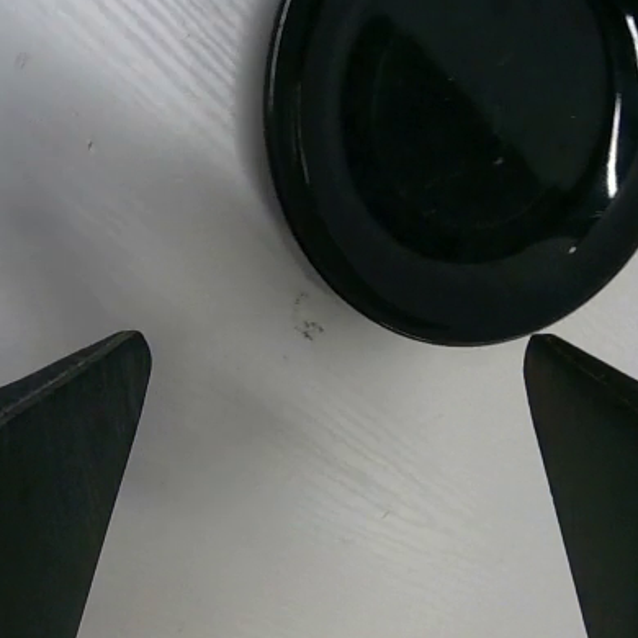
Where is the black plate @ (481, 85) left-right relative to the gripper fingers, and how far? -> Probably 4.3 cm right.
